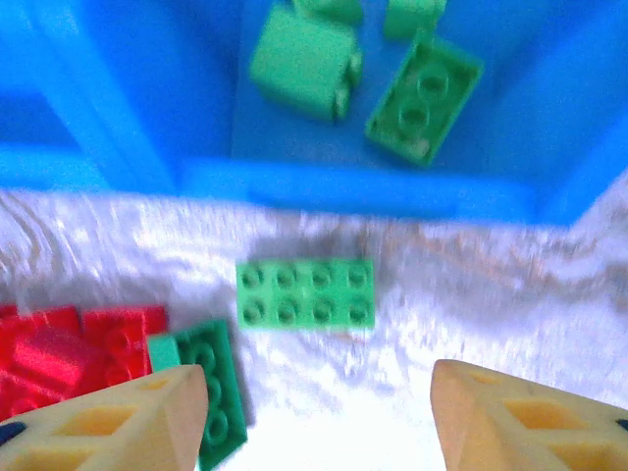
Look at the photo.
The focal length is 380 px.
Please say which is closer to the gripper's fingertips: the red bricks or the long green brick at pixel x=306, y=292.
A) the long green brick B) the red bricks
A
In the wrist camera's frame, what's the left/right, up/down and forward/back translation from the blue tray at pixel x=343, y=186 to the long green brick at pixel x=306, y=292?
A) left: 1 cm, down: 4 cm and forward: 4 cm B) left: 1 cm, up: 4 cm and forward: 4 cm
A
